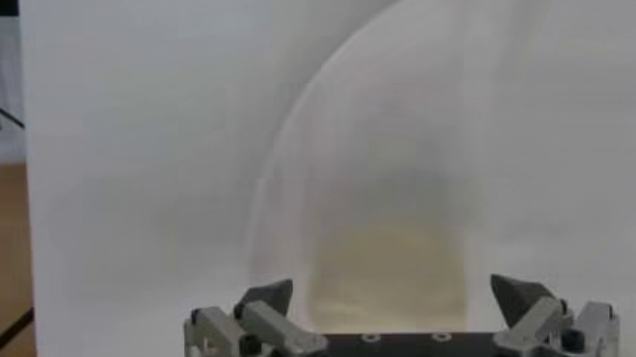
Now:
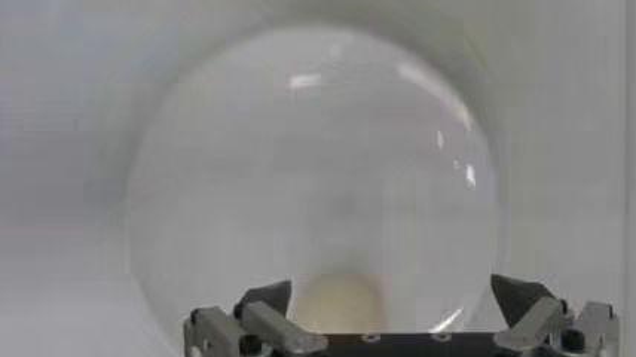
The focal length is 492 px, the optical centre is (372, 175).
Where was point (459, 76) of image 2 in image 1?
out of view
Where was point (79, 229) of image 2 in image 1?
[184, 296]
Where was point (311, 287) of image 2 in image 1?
out of view
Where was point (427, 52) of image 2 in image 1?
out of view
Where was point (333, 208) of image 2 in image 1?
[554, 252]
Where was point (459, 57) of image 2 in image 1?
out of view
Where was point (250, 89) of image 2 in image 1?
[424, 70]
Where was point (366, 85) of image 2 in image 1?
[607, 50]
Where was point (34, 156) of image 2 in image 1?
[117, 192]
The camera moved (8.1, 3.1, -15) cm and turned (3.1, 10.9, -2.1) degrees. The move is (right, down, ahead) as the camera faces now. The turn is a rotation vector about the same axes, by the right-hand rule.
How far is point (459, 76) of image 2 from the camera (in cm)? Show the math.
Same point in image 1: out of view, so can't triangulate
Depth by eye ≈ 46.6 cm
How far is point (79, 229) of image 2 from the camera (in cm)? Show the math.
Same point in image 1: (184, 296)
Lens distortion: small
With the camera's turn undone = (184, 296) rotated by (-3.1, -10.9, 2.1) degrees = (57, 329)
Disparity in y = 329 - 229 = 100 px
Pixels from centre = 329 - 175 = 154 px
Depth = (focal length · move down - pixels from centre · move ahead) / disparity = (492 · 3.1 - 154 · (-15)) / 100 = (1525.2 - (-2310)) / 100 = 3835.2 / 100 = 38.4 cm
